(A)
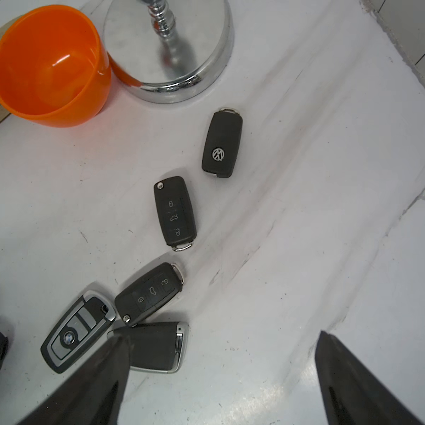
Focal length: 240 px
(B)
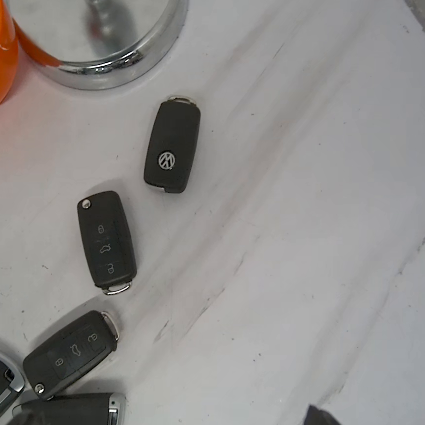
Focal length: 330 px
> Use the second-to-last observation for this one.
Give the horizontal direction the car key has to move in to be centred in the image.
right
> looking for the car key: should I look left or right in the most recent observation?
left
